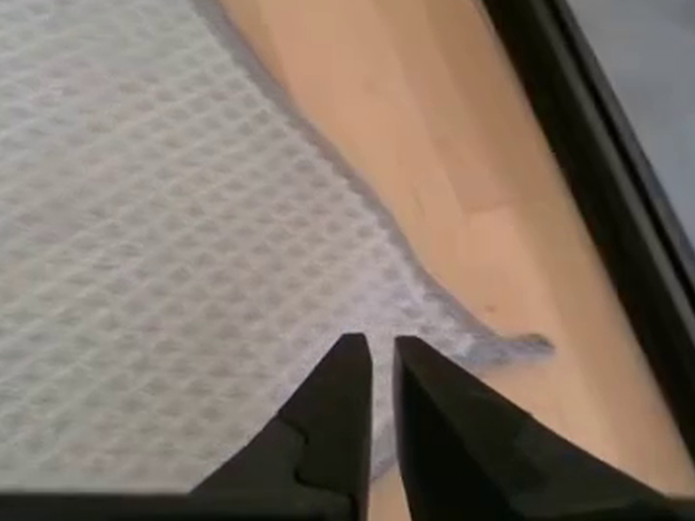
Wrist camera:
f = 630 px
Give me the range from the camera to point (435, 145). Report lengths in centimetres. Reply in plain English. In camera coordinates, point (435, 145) has a depth of 22.4 centimetres.
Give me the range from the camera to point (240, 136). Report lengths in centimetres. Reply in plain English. In camera coordinates, point (240, 136) has a depth of 19.3 centimetres.
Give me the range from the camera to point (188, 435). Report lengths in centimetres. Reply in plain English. In camera coordinates, point (188, 435) has a depth of 15.6 centimetres.
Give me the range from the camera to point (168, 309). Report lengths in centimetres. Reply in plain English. In camera coordinates, point (168, 309) has a depth of 16.5 centimetres.
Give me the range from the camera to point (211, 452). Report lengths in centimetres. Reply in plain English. In camera coordinates, point (211, 452) has a depth of 15.7 centimetres.
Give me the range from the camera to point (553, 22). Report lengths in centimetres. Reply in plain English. In camera coordinates, point (553, 22) has a depth of 25.2 centimetres.
